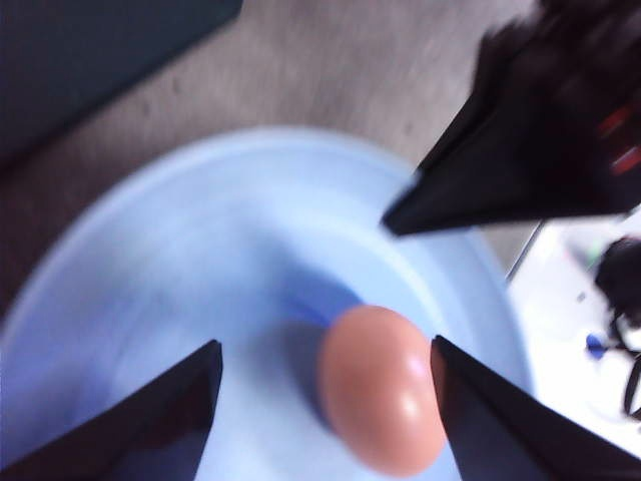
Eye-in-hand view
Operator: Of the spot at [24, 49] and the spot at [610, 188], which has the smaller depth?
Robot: The spot at [610, 188].
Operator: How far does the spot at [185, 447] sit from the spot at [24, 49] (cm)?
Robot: ~25.7cm.
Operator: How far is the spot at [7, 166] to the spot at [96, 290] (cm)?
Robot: ~12.4cm.
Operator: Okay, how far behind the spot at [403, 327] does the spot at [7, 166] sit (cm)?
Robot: ~5.9cm.
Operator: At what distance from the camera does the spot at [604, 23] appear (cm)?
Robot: ~14.5cm.
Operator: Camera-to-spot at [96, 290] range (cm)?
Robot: ~16.9cm.
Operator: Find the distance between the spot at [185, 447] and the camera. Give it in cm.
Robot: ~9.9cm.
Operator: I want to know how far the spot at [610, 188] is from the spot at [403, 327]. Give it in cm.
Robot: ~8.7cm.
